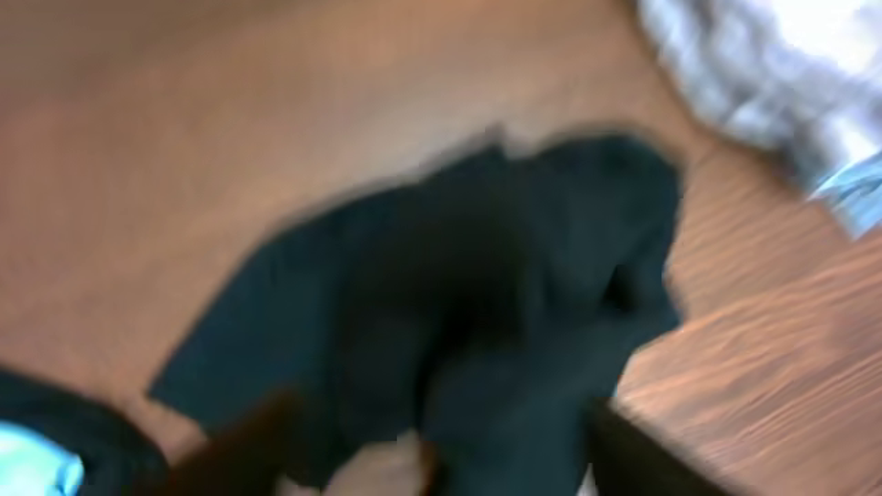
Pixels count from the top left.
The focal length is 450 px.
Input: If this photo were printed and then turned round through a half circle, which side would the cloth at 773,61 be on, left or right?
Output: Left.
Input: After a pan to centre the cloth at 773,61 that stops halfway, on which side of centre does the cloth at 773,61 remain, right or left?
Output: Right.
